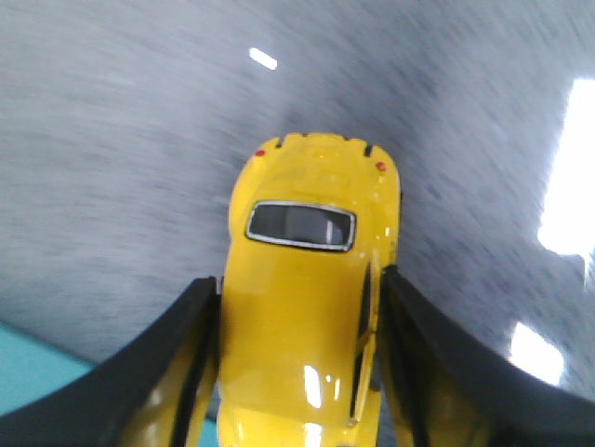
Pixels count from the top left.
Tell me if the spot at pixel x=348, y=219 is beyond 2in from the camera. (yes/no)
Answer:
Yes.
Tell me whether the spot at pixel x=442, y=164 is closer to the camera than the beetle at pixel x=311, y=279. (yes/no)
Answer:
No.
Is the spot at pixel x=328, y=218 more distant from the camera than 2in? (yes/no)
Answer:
Yes.
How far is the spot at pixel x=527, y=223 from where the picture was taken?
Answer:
~6.5in.
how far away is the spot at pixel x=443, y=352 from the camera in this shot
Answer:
~3.2in.
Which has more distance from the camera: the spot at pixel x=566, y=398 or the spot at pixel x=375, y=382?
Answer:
The spot at pixel x=375, y=382.
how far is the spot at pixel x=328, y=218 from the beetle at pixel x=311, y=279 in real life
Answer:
~0.6in.
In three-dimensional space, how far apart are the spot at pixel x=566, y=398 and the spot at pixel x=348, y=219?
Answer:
~2.3in.
